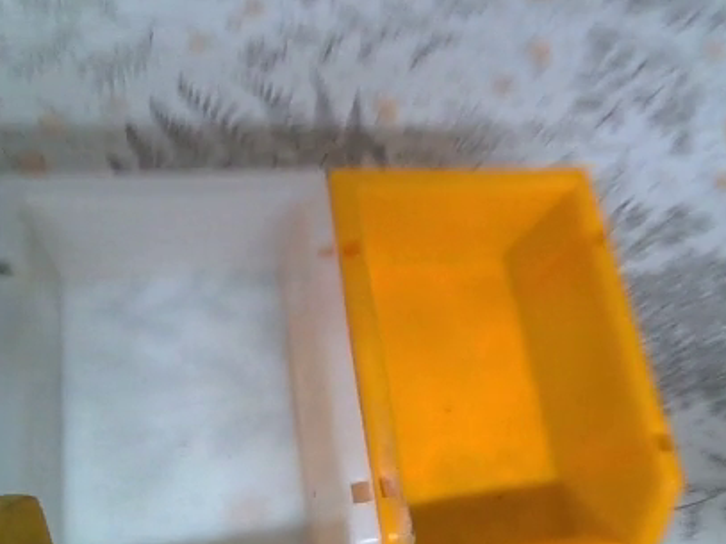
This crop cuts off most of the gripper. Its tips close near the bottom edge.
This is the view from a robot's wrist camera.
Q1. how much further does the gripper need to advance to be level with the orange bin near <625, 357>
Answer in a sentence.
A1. It's 16.8 centimeters.

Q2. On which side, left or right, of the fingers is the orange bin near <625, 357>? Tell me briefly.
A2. Right, no doubt.

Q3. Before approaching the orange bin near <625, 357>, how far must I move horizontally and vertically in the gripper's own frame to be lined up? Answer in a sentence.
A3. It's 9.7 centimeters to the right and 8.3 centimeters down in the gripper's frame.

